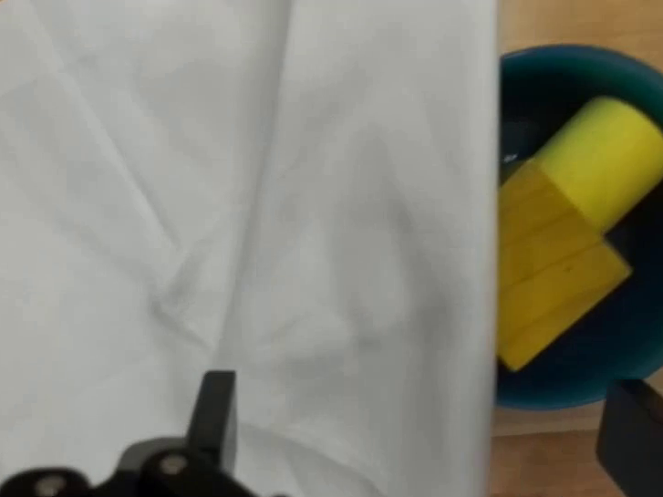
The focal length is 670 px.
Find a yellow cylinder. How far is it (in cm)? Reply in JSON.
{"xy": [606, 158], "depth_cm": 22.0}
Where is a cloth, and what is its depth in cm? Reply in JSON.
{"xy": [128, 194], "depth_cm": 27.7}
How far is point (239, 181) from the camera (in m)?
0.27
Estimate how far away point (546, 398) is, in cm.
24.5
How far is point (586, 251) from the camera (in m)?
0.21
